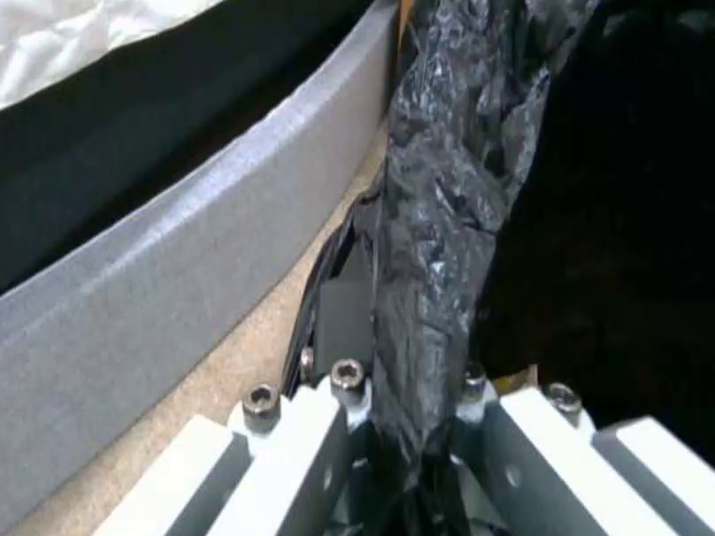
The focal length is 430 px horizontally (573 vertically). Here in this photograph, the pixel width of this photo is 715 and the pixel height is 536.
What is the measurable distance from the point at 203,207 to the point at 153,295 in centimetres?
9.4

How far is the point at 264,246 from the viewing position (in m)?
0.60

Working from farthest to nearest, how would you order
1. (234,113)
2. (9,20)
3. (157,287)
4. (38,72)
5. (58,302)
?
(234,113)
(157,287)
(58,302)
(38,72)
(9,20)

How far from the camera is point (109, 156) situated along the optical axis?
0.43 metres

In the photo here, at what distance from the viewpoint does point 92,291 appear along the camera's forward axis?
1.372ft

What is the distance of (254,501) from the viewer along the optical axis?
0.224 feet

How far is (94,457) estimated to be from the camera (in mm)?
490

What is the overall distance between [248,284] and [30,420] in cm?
27.5

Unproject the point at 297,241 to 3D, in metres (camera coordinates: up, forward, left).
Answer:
(0.031, 0.673, 0.094)

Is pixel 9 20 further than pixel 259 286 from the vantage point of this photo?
No

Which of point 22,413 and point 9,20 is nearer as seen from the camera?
point 9,20

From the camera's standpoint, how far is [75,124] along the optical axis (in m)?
0.39

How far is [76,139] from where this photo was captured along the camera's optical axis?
15.52 inches

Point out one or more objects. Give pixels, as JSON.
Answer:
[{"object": "black bag", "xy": [455, 176]}]

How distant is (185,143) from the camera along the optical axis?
1.648 ft

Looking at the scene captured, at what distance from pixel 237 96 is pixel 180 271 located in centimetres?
18.7

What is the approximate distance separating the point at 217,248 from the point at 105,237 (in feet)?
0.42

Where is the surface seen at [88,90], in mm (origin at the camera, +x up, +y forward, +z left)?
(124, 387, 251)
